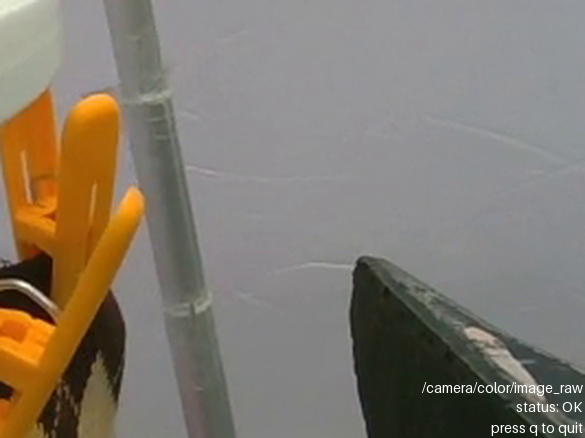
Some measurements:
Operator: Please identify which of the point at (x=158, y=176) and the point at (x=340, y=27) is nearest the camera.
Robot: the point at (x=158, y=176)
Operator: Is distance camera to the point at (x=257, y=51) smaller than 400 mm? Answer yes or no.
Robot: no
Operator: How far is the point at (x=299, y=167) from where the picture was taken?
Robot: 715 mm
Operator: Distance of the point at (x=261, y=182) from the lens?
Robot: 724 mm
